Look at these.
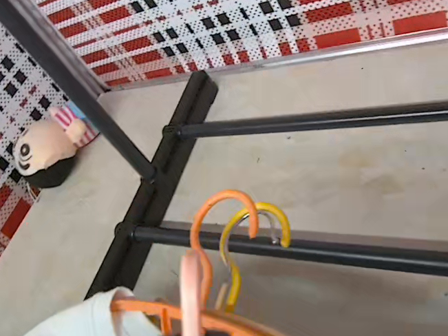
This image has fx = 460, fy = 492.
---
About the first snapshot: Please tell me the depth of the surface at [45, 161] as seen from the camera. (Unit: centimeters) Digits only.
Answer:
75
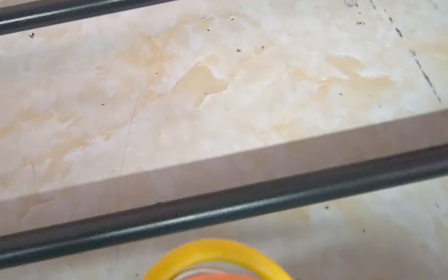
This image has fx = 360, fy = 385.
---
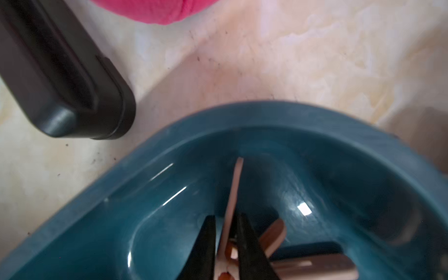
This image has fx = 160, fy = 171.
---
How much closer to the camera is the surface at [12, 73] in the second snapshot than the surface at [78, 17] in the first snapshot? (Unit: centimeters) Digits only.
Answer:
58
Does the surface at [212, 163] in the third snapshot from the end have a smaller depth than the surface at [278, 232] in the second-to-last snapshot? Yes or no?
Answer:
No.
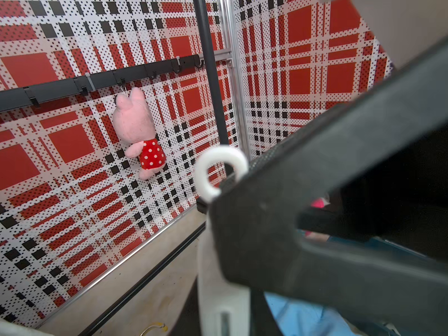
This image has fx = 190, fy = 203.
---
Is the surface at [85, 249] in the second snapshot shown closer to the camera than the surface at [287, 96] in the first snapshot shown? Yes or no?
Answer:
Yes.
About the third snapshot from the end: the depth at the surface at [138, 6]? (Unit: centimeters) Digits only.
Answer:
26
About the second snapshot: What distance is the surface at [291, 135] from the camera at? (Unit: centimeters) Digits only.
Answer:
29
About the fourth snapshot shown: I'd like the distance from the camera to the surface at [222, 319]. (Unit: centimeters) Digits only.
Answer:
7
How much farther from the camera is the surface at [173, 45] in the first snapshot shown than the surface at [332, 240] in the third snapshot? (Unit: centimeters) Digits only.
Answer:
73
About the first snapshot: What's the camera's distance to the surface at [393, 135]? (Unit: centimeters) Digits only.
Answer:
53
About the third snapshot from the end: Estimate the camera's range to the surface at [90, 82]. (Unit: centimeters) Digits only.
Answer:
26
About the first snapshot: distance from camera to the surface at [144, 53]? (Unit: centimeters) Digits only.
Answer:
86
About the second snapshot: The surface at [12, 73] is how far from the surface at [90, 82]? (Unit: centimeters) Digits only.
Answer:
6
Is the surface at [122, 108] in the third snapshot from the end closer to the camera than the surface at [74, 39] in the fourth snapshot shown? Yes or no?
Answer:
Yes.
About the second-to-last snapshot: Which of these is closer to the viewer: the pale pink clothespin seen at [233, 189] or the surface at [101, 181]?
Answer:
surface at [101, 181]
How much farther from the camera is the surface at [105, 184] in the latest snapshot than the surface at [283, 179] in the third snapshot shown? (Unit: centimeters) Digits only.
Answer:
43
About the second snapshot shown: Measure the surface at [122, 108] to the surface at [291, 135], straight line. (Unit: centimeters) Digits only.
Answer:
13
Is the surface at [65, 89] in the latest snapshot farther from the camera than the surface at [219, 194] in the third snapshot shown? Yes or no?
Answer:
Yes.
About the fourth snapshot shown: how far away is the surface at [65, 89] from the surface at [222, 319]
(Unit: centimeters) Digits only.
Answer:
50
